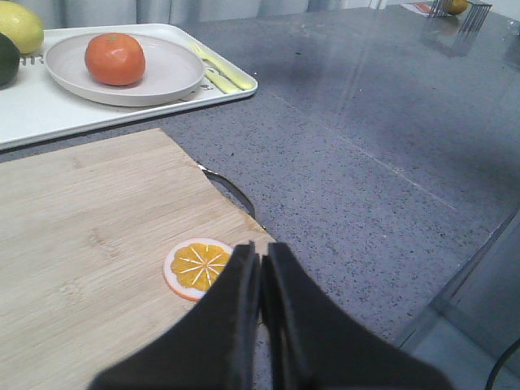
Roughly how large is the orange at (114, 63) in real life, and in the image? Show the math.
Actual span ≈ 6.3 cm
Edges: (114, 32), (114, 85)
Span in pixels = 85 − 32 = 53 px
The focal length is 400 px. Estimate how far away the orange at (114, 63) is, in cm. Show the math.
Depth = focal length × actual span / span in pixels = 400 × 6.3 / 53 = 47.5 cm
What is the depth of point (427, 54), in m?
0.90
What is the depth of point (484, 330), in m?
1.25
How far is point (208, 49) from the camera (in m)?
0.65
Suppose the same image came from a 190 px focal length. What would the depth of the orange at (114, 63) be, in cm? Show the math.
Depth = focal length × actual span / span in pixels = 190 × 6.3 / 53 = 22.6 cm
